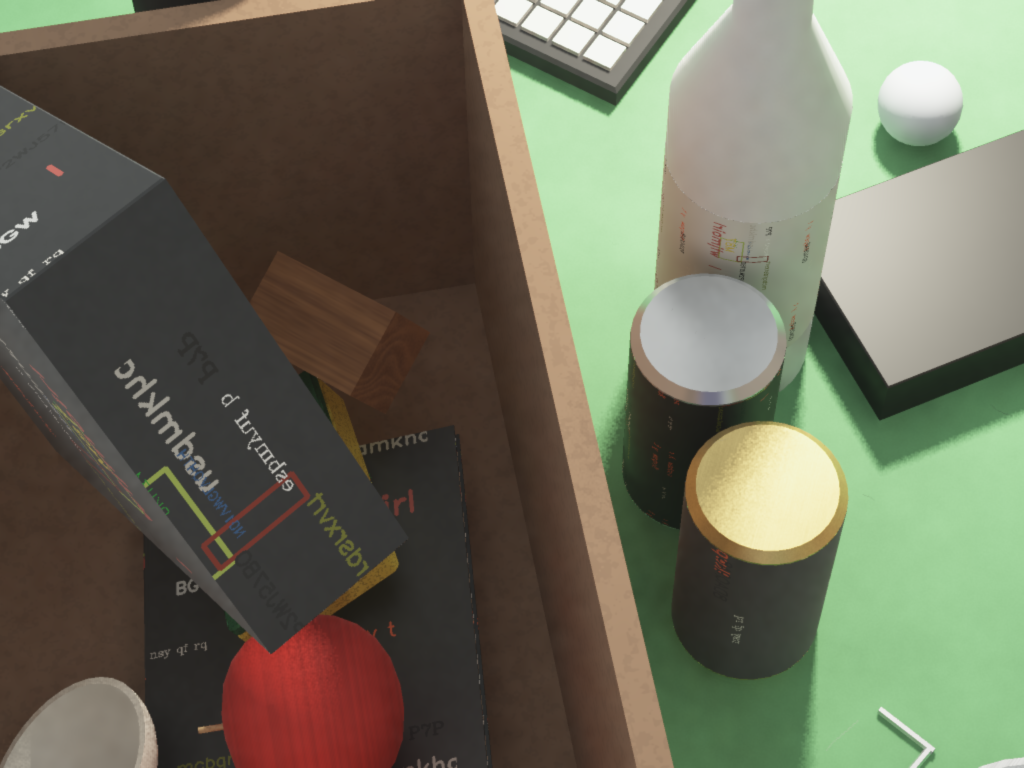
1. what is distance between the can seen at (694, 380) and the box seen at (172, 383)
around 27.4 cm
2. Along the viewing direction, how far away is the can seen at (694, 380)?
around 92.2 cm
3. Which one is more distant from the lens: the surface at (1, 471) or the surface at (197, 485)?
the surface at (1, 471)
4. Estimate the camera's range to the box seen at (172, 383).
around 72.1 cm
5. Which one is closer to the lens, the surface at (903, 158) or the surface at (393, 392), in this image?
the surface at (393, 392)
